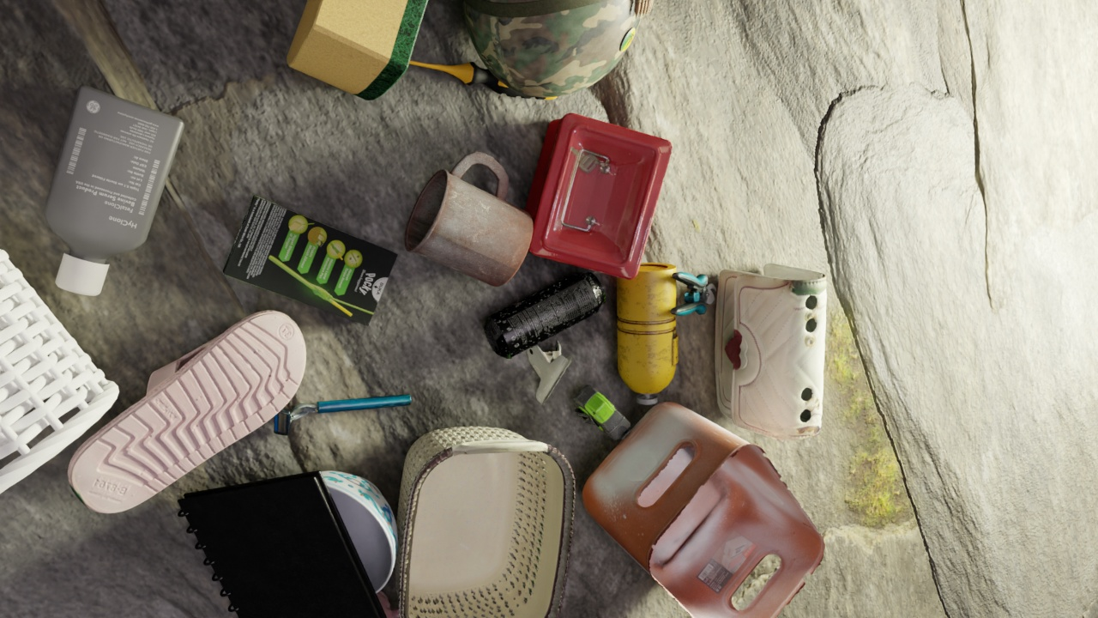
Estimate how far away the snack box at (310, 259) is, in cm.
78.6
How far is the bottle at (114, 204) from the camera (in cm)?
69.6
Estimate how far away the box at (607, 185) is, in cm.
86.6
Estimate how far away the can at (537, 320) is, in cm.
88.2
